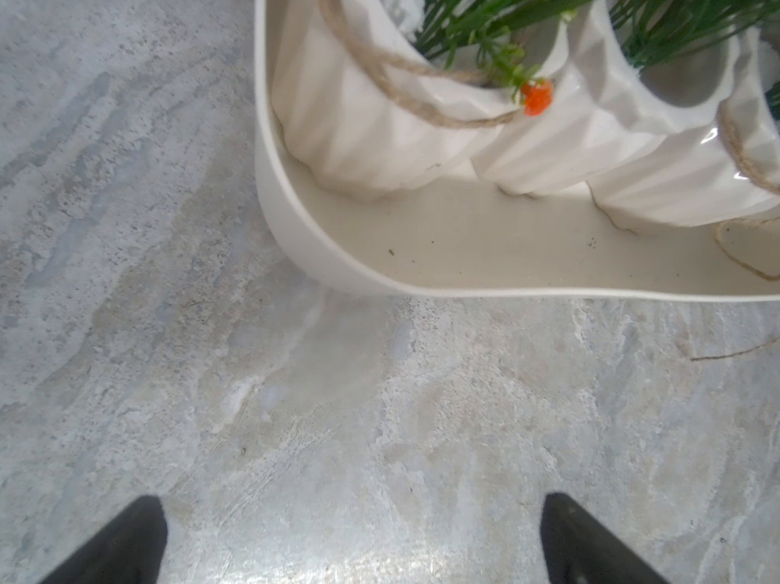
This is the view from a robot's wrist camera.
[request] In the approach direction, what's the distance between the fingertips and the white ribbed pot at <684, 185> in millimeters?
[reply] approximately 129 mm
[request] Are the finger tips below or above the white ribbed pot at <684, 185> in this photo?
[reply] below
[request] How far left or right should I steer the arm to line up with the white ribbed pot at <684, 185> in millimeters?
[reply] right 161 mm
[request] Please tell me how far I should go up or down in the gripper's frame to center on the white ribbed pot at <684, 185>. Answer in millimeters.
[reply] up 45 mm
